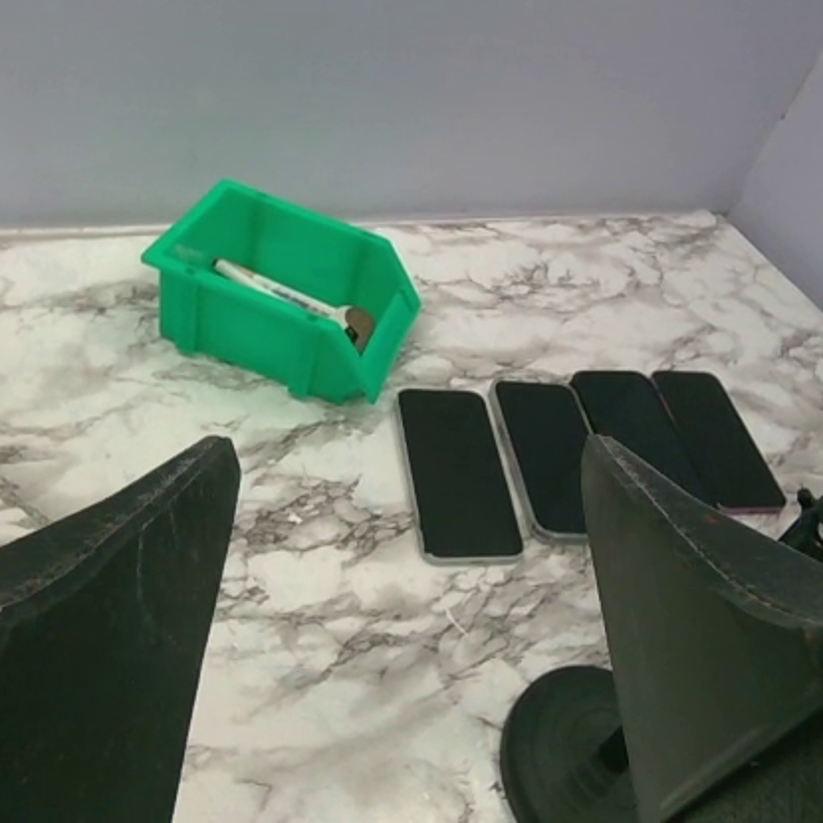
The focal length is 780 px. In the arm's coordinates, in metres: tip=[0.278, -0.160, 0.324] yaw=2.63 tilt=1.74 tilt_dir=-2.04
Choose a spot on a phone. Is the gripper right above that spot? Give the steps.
Phone: pixel (467, 520)
Where the gripper would land: below the image
Error right in the image ≈ 0.097 m
Error up in the image ≈ 0.225 m
Image right, in the arm's axes = (cos(yaw), sin(yaw)) = (cos(2.63), sin(2.63)) = (-0.872, 0.490)
Image up, in the arm's axes = (-sin(yaw), cos(yaw)) = (-0.490, -0.872)
Move = error right * image right + error up * image up = 0.097 * (-0.872, 0.490) + 0.225 * (-0.490, -0.872) = (-0.195, -0.149) m
Target = tip + move = (0.278, -0.160) + (-0.195, -0.149) = (0.083, -0.309) m
Distance to move = sqrt((-0.195)^2 + (-0.149)^2) = 0.245 m
Lined up (within 0.02 m)? 0.245 >= 0.02, so no
